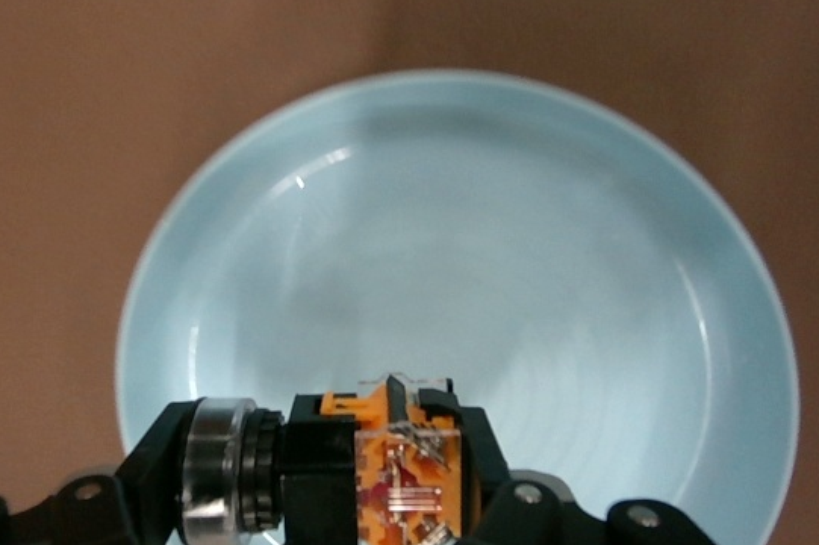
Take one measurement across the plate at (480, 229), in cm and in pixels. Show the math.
Physical span ~ 17.1 cm
Edges: (155, 231), (792, 353)
Span in the image = sqrt((792 - 155)**2 + (353 - 231)**2) = 649 px
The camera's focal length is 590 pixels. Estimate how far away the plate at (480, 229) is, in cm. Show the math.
Distance = focal length * physical span / span in the image = 590 * 17.1 / 649 = 15.5 cm
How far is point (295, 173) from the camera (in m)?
0.169
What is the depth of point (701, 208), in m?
0.149
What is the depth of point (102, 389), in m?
0.195
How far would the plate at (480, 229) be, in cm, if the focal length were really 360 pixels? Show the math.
Distance = focal length * physical span / span in the image = 360 * 17.1 / 649 = 9.5 cm
